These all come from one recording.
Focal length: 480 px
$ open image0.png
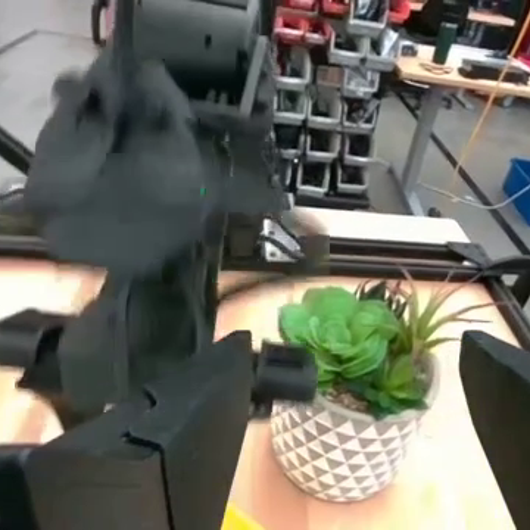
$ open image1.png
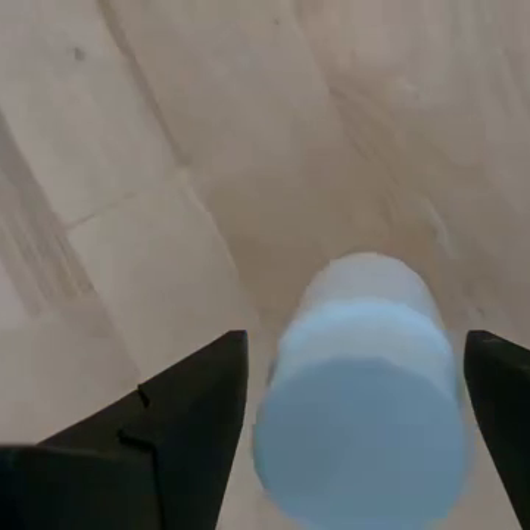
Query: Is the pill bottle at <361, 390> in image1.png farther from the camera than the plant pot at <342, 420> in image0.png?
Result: No
